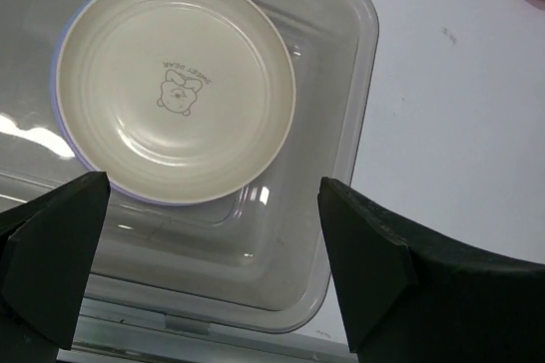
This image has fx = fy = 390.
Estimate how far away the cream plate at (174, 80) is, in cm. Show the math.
True size ~ 18.9 cm
Edges: (79, 14), (270, 161)
Size in the image = sqrt((270 - 79)**2 + (161 - 14)**2) = 241 px
Depth = focal length * true size / size in the image = 390 * 18.9 / 241 = 30.6 cm
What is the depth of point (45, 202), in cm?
10.8
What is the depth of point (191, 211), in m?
0.378
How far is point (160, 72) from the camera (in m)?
0.323
